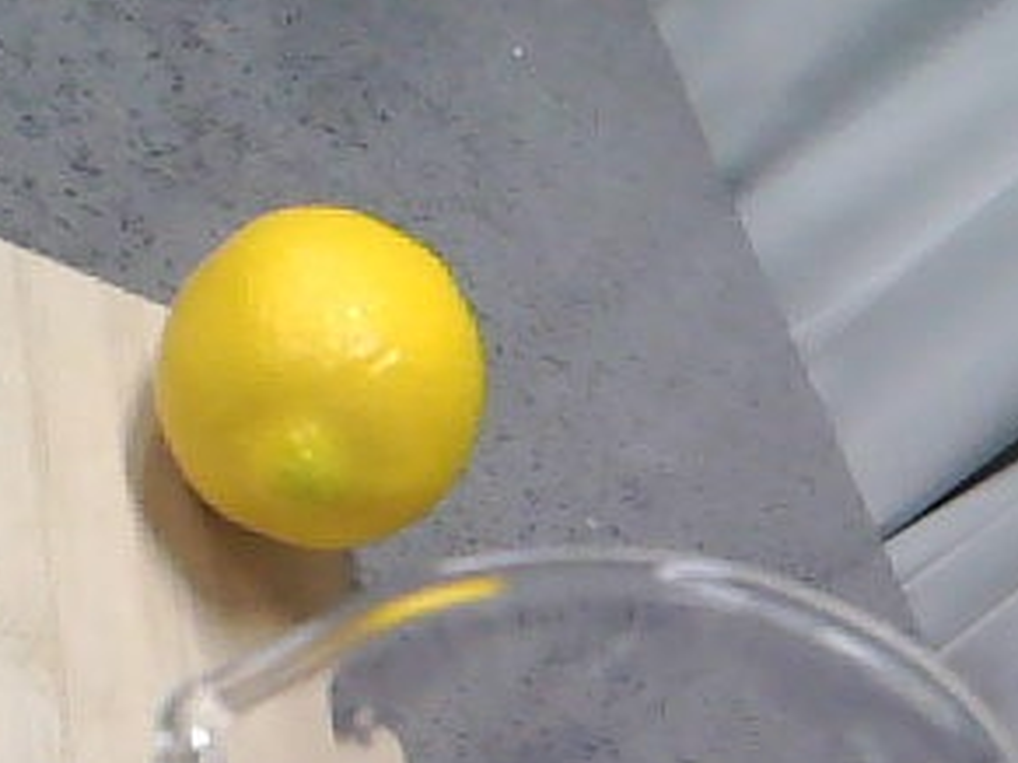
Operator: How wide must the gripper open to fit around the lemon?
A) 2.9 cm B) 6.3 cm C) 1.3 cm D) 13.7 cm
Robot: B) 6.3 cm
